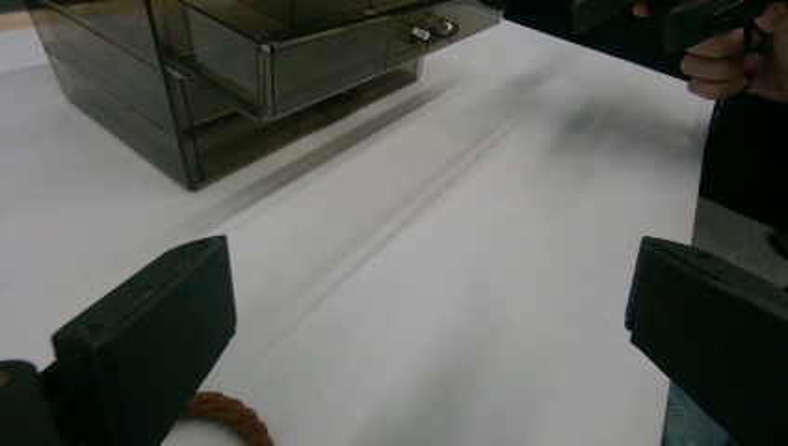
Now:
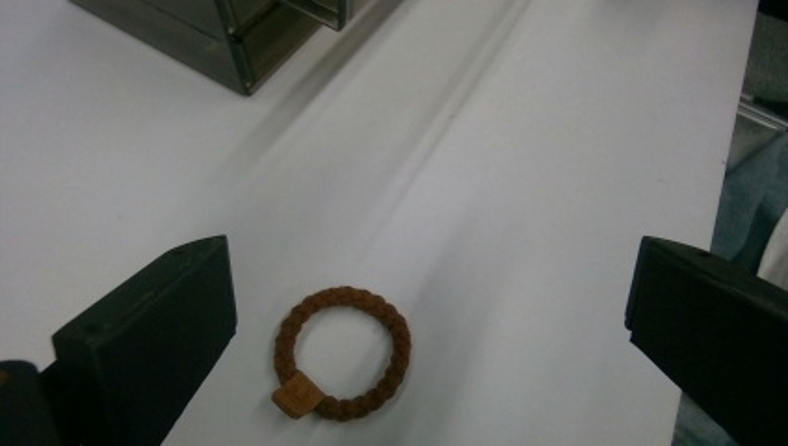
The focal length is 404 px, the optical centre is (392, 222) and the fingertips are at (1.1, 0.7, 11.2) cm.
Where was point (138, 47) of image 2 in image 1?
[110, 140]
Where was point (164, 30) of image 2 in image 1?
[131, 125]
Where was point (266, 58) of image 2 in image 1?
[221, 161]
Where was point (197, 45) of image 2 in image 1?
[155, 139]
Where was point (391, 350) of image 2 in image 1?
out of view
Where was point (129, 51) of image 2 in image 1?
[99, 141]
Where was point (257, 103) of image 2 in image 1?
[200, 198]
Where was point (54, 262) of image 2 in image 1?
out of view
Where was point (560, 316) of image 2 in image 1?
out of view
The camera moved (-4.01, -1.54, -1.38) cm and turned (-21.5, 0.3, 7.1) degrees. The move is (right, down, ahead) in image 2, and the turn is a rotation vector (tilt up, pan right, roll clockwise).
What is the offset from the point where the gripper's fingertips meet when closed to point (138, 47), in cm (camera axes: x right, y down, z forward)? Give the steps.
In image 1: (110, 140)
Lens distortion: small
With the camera's turn undone = (110, 140) rotated by (21.5, -0.3, -7.1) degrees = (45, 5)
Disparity in x = 45 - 138 = -93 px
Pixels from centre = 45 - 392 = -347 px
Depth = (focal length * move right - pixels from centre * move ahead) / disparity = (404 * (-4.01) - (-347) * (-1.38)) / (-93) = (-1620.04 - 478.86) / (-93) = -2098.9 / (-93) = 22.6 cm
Right of the camera ≈ -14.4 cm
Down from the camera ≈ -9.9 cm
Offset = (right, down, depth) - fingertips = (-14.4, -9.9, 22.6) - (1.1, 0.7, 11.2) = (-15.5, -10.6, 11.4) cm
Between the fingers? no
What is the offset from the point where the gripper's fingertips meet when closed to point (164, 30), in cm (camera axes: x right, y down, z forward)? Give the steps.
In image 1: (131, 125)
Lens distortion: small
With the camera's turn undone = (131, 125) rotated by (21.5, -0.3, -7.1) degrees = (62, -18)
Disparity in x = 62 - 164 = -102 px
Pixels from centre = 62 - 392 = -330 px
Depth = (focal length * move right - pixels from centre * move ahead) / disparity = (404 * (-4.01) - (-330) * (-1.38)) / (-102) = (-1620.04 - 455.4) / (-102) = -2075.44 / (-102) = 20.3 cm
Right of the camera = (x - centre x) * depth / focal length = (164 - 392) * 20.3 / 404 = -11.5 cm
Down from the camera = (y - centre y) * depth / focal length = (30 - 222) * 20.3 / 404 = -9.6 cm
Offset = (right, down, depth) - fingertips = (-11.5, -9.6, 20.3) - (1.1, 0.7, 11.2) = (-12.6, -10.3, 9.1) cm
Between the fingers? no
